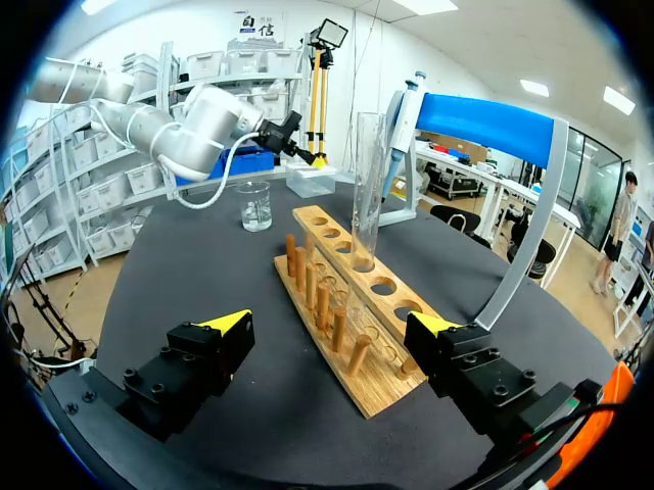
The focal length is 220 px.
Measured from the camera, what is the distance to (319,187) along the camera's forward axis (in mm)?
552

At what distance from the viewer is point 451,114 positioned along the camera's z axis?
23.3 cm

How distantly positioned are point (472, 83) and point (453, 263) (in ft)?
16.828

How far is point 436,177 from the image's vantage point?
291.6 centimetres

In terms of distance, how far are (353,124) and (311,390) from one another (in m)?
2.736

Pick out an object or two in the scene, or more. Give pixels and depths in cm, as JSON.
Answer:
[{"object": "test tube", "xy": [366, 189], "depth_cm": 14.5}]

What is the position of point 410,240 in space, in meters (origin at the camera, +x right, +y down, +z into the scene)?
(0.149, 0.004, 0.388)

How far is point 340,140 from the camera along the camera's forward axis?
2447 mm

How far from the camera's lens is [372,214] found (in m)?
0.154

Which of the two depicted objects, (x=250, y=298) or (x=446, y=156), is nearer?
(x=250, y=298)

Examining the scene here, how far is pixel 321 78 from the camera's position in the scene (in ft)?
5.841

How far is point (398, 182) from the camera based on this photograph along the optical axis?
7.187 ft

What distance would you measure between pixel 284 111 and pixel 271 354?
5.862 feet

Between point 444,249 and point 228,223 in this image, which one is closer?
point 444,249

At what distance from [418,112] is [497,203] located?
1.588 meters

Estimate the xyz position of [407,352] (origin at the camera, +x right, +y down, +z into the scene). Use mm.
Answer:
(75, 113, 181)

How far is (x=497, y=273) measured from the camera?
11.86 inches

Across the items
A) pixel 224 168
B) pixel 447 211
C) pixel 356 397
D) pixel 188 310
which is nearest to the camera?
pixel 356 397
